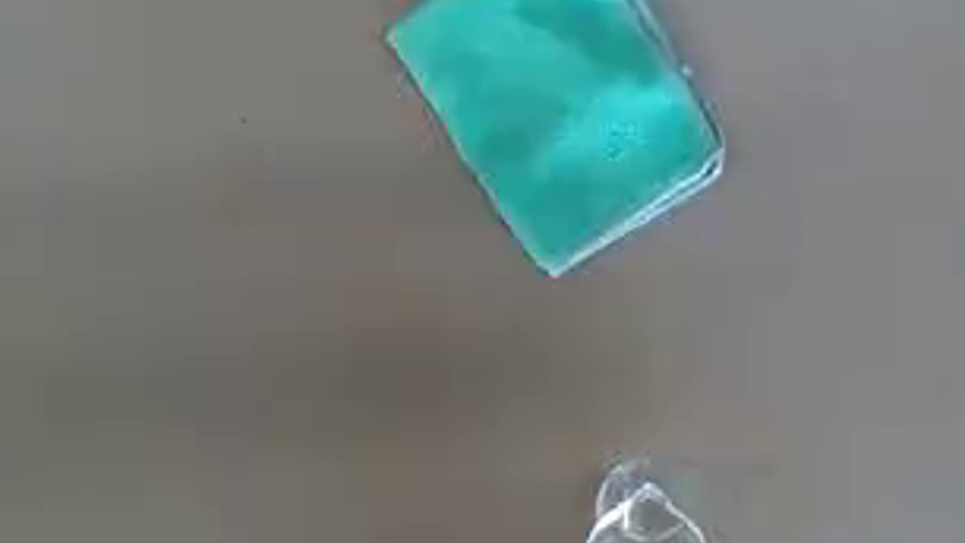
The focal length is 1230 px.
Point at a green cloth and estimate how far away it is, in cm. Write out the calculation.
Position in the image: (553, 80)
Opposite edges: (462, 153), (660, 30)
Size in pixels = √((660 − 462)² + (153 − 30)²) = 233 px
Physical size ≈ 11.3 cm
Depth = focal length × physical size / size in pixels = 1230 × 11.3 / 233 = 59.7 cm
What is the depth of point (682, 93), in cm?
59.4
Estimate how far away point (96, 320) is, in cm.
63.6
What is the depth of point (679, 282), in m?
0.62
